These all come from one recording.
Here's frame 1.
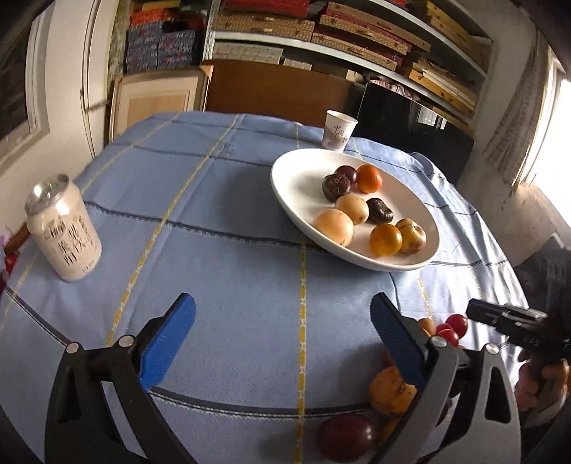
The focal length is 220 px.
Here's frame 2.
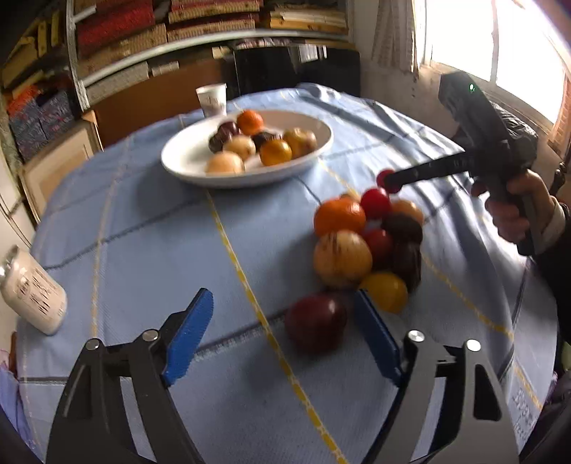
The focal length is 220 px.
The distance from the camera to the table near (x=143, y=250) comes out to 19.7 cm.
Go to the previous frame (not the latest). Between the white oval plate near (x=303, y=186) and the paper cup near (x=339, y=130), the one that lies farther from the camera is the paper cup.
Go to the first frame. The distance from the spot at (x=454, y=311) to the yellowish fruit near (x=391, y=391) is 17.6 cm.
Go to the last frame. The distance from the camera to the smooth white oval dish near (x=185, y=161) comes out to 29.3 cm.
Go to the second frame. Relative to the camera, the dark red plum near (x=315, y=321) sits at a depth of 12.1 cm.
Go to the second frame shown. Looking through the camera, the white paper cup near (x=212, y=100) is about 40.8 cm away.
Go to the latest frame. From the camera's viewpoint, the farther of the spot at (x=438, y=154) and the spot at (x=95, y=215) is the spot at (x=438, y=154).
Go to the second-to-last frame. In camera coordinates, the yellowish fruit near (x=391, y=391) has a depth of 11.1 cm.
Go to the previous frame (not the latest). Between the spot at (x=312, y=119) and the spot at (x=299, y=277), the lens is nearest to the spot at (x=299, y=277).
